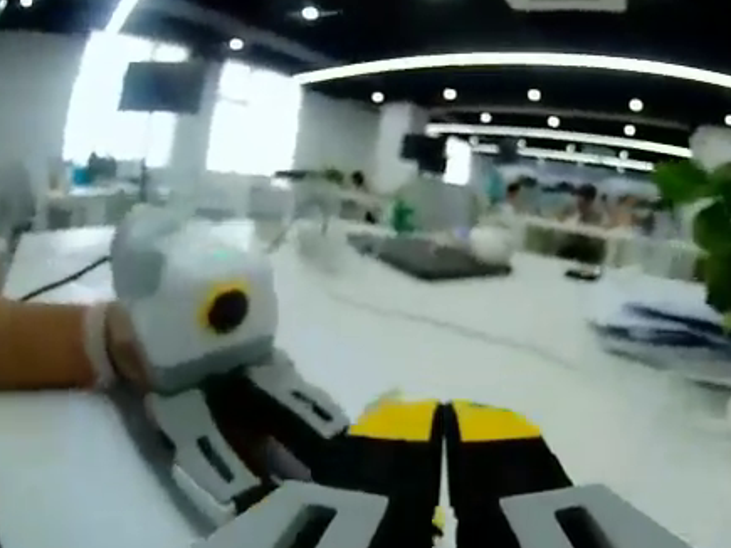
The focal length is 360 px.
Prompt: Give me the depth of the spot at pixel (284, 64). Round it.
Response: 455 cm or so.

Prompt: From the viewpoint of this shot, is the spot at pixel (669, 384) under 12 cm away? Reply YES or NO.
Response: NO

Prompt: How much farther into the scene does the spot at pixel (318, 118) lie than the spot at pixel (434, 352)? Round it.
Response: Roughly 485 cm farther from the camera.

